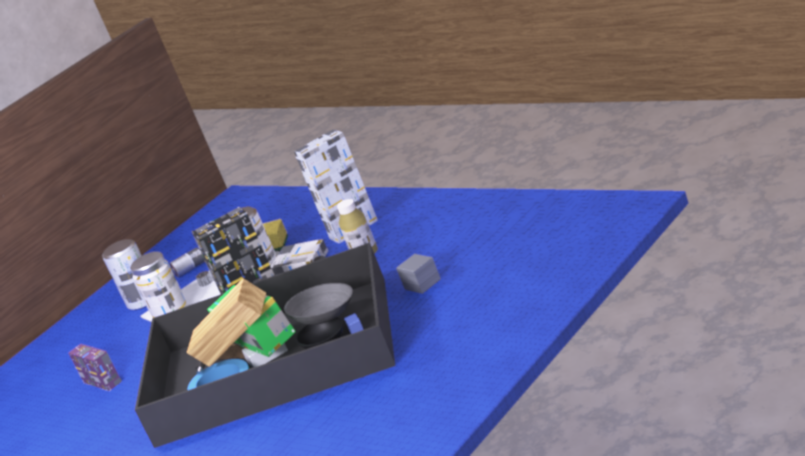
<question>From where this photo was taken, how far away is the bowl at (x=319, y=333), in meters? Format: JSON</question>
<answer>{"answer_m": 2.37}</answer>
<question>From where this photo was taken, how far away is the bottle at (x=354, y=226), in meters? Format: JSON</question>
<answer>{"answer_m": 2.55}</answer>
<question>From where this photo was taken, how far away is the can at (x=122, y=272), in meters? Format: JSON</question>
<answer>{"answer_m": 2.68}</answer>
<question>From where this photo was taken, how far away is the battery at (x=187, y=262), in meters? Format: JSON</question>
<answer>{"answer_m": 2.78}</answer>
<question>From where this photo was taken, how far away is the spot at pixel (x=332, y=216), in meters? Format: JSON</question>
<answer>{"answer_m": 2.66}</answer>
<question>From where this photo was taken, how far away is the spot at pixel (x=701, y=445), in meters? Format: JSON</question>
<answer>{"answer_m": 3.07}</answer>
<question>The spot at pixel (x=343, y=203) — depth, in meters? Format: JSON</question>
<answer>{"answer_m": 2.56}</answer>
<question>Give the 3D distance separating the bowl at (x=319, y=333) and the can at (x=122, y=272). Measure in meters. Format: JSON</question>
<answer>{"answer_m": 0.51}</answer>
